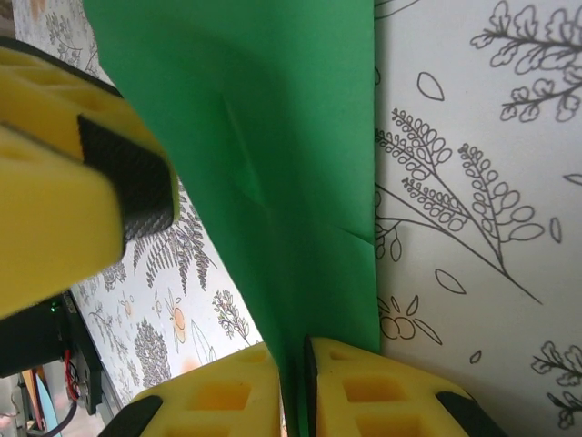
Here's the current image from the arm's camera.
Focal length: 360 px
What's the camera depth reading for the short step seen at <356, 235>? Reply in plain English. The depth is 80 mm.
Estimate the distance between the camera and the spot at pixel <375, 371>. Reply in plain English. Somewhere near 71 mm.
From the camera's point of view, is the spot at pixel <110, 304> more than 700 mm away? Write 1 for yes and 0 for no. 0
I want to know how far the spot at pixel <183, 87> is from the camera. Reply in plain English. 84 mm or so.
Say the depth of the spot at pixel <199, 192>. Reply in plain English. Maybe 77 mm.
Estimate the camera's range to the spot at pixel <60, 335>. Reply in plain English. 358 mm from the camera.
